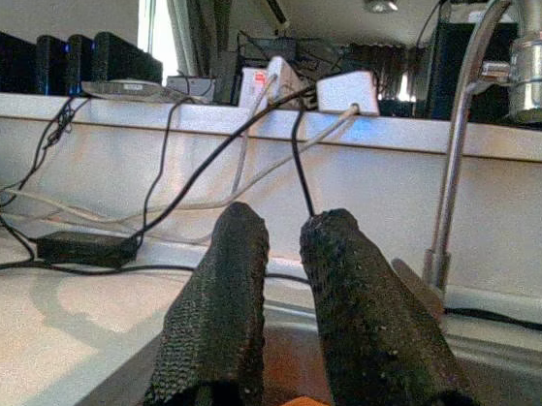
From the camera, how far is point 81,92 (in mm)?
577

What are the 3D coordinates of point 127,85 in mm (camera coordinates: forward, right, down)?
(493, -188, -153)

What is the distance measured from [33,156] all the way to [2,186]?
0.080 metres

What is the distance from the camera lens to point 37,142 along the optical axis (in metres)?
0.607

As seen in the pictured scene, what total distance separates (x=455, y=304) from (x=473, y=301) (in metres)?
0.022

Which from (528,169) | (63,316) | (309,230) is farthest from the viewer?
(528,169)

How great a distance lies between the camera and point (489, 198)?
18.19 inches

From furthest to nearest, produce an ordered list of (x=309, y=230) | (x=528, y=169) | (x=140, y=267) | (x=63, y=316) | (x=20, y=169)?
1. (x=20, y=169)
2. (x=140, y=267)
3. (x=528, y=169)
4. (x=63, y=316)
5. (x=309, y=230)

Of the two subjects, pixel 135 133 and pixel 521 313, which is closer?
pixel 521 313

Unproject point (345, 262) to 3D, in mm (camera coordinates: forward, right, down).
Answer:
(78, 15, 12)

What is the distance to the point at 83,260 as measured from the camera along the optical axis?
0.526 meters

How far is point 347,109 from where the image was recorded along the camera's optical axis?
0.449 m

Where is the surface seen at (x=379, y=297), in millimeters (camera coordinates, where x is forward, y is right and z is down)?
(69, 19, 17)

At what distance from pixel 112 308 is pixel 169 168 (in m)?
0.214

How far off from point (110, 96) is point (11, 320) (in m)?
0.301

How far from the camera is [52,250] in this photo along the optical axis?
0.535 meters

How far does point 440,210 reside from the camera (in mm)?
424

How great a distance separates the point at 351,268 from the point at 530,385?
1.343ft

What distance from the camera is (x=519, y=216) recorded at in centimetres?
45.9

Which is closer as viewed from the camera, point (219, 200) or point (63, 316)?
point (63, 316)

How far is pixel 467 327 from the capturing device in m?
0.451
